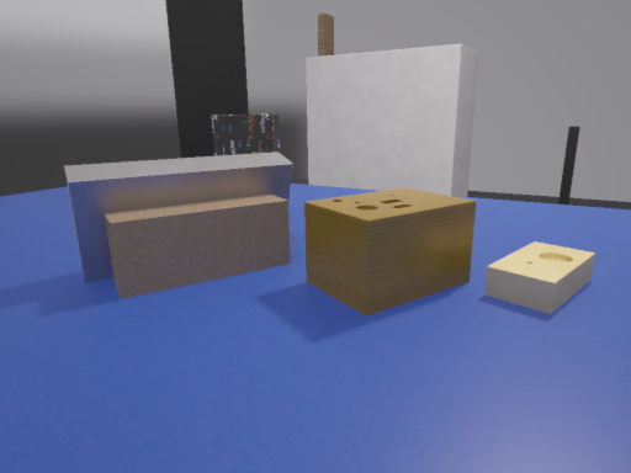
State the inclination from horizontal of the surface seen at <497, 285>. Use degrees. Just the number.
90
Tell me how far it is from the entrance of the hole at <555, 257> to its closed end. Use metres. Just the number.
0.004
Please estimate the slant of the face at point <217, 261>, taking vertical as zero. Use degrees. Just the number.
0
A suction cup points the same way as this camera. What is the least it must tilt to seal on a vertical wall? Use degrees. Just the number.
16
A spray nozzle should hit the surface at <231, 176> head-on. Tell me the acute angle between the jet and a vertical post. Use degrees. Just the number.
75
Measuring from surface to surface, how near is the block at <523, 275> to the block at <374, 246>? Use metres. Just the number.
0.018
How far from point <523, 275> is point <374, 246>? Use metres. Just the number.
0.100
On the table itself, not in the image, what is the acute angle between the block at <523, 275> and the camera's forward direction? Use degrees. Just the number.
47
